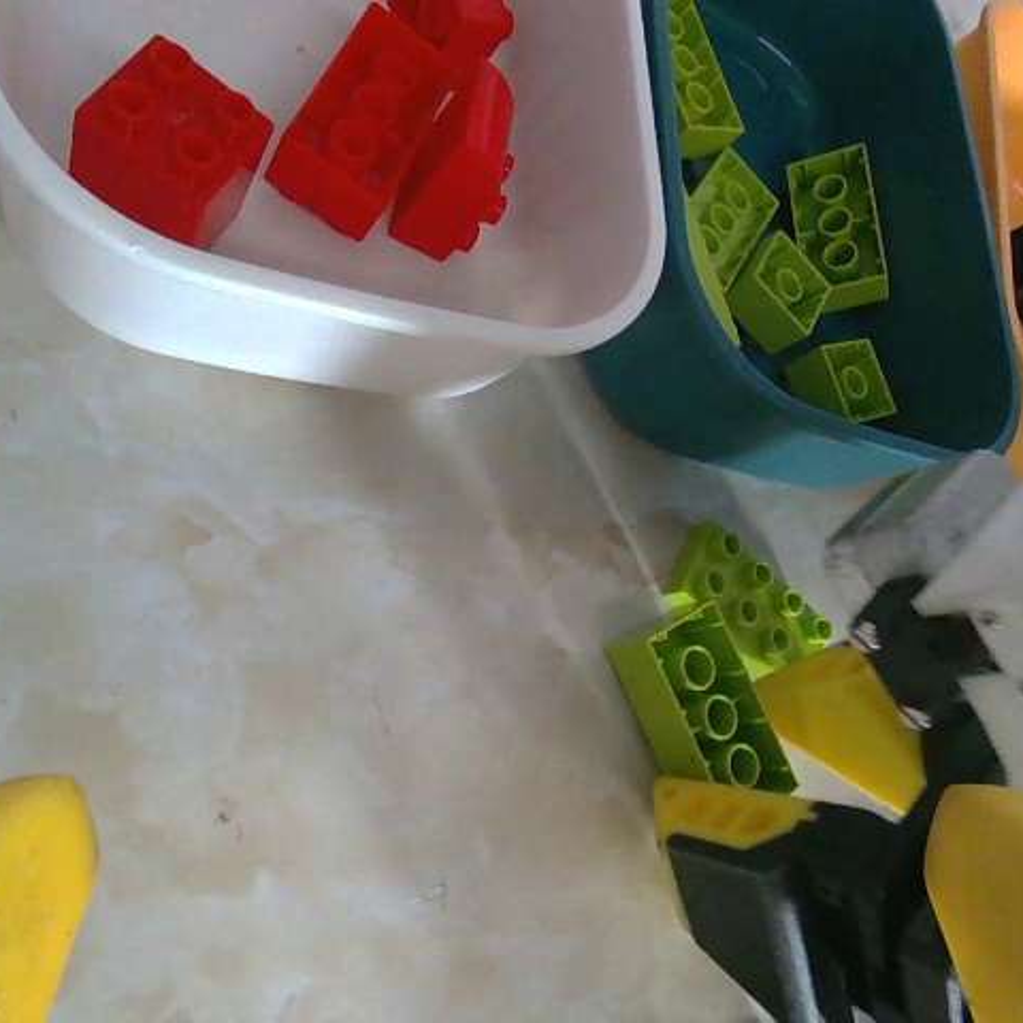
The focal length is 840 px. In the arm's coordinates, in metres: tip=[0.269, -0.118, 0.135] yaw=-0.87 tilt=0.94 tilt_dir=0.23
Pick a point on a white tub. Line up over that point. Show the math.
White tub: at (263, 322)
Where the gripper would land: (227, 817)
Error right in the image ≈ -0.016 m, ignoring height (the point only appears right of the landing spot because of the viewpoint)
Error up in the image ≈ 0.100 m
Image right, in the arm's axes = (cos(yaw), sin(yaw)) = (cos(-0.87), sin(-0.87)) = (0.645, -0.764)
Image up, in the arm's axes = (-sin(yaw), cos(yaw)) = (0.764, 0.645)
Move = error right * image right + error up * image up = -0.016 * (0.645, -0.764) + 0.100 * (0.764, 0.645) = (0.066, 0.077) m
New position = tip + move = (0.269, -0.118) + (0.066, 0.077) = (0.335, -0.041) m
Distance to move = sqrt(0.066^2 + 0.077^2) = 0.101 m
Already lined up (within 0.02 m)? 0.101 >= 0.02, so no
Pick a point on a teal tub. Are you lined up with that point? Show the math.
Teal tub: at (902, 131)
Where the gripper would land: (227, 817)
Error right in the image ≈ 0.234 m
Error up in the image ≈ 0.276 m
Image right, in the arm's axes = (cos(yaw), sin(yaw)) = (cos(-0.87), sin(-0.87)) = (0.645, -0.764)
Image up, in the arm's axes = (-sin(yaw), cos(yaw)) = (0.764, 0.645)
Move = error right * image right + error up * image up = 0.234 * (0.645, -0.764) + 0.276 * (0.764, 0.645) = (0.362, -0.001) m
New position = tip + move = (0.269, -0.118) + (0.362, -0.001) = (0.631, -0.119) m
Distance to move = sqrt(0.362^2 + (-0.001)^2) = 0.362 m
Lined up (within 0.02 m)? 0.362 >= 0.02, so no
